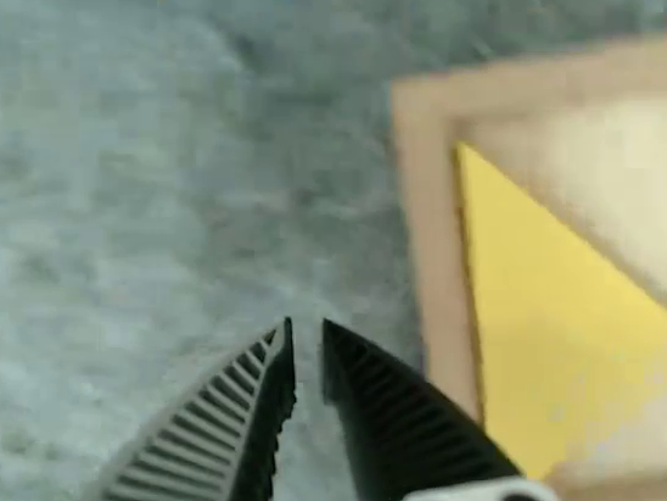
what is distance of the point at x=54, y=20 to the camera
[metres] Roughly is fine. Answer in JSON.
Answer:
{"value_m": 0.12}
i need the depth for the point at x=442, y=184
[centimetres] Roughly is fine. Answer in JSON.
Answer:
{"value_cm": 12}
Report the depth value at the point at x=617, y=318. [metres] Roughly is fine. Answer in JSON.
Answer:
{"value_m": 0.12}
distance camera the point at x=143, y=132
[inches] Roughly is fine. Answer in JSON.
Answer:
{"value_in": 5}
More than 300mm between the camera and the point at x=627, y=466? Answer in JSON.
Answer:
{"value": false}
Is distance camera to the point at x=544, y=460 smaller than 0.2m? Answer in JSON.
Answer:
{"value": true}
